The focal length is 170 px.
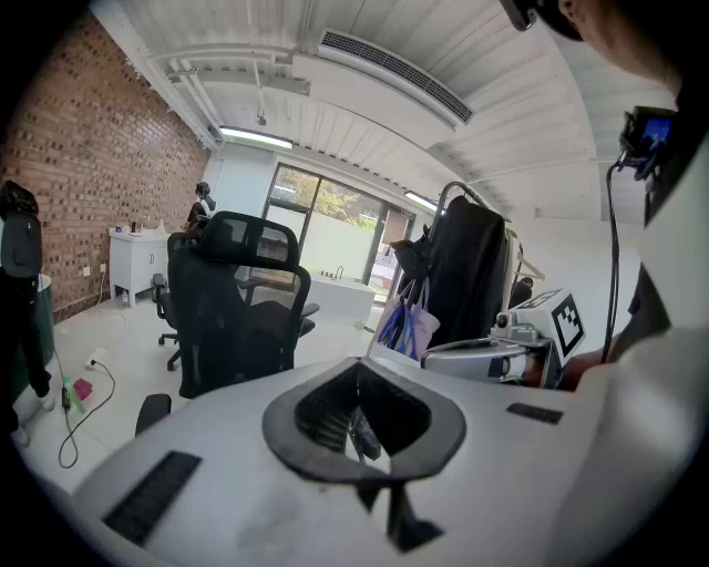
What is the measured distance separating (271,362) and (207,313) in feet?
1.018

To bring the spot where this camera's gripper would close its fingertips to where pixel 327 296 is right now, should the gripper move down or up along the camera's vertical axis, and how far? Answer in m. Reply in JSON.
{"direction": "down", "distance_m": 0.309}

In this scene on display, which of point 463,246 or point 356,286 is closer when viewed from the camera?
point 463,246

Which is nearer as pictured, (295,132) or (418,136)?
(418,136)

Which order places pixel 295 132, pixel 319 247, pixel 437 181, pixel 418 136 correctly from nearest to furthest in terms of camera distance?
pixel 418 136 → pixel 295 132 → pixel 437 181 → pixel 319 247

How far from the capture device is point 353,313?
3.102 metres

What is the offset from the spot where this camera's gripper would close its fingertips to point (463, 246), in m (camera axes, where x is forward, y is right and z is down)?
(0.374, 0.343, -0.149)

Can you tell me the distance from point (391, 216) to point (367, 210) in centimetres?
63.6

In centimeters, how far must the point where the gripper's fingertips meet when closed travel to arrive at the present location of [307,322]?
114.3

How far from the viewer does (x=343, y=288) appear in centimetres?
295.8

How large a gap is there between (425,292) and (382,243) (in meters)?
3.560

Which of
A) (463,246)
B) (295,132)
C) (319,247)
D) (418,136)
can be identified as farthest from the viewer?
(319,247)

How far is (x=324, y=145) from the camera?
2.669 metres

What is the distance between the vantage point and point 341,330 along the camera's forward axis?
265.6cm

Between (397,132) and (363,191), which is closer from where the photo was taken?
(397,132)

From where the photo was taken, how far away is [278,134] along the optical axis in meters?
2.355

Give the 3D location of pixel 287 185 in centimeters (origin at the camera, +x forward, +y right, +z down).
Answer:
(319.8, -146.8, -194.9)

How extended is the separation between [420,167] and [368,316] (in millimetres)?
2925

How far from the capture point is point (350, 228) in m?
3.769

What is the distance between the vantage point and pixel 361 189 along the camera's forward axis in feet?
11.974

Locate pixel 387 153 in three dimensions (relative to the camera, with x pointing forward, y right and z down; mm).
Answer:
(2471, 541, -2109)

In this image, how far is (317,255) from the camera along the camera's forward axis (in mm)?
3650

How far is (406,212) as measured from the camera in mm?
3999

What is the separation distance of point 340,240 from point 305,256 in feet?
2.857

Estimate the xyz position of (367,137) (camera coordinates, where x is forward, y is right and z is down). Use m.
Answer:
(2.199, 0.182, -2.188)

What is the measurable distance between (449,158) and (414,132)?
101.7 cm

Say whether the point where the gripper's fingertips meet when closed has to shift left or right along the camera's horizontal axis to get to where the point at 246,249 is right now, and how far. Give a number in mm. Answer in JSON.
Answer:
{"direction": "left", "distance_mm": 378}
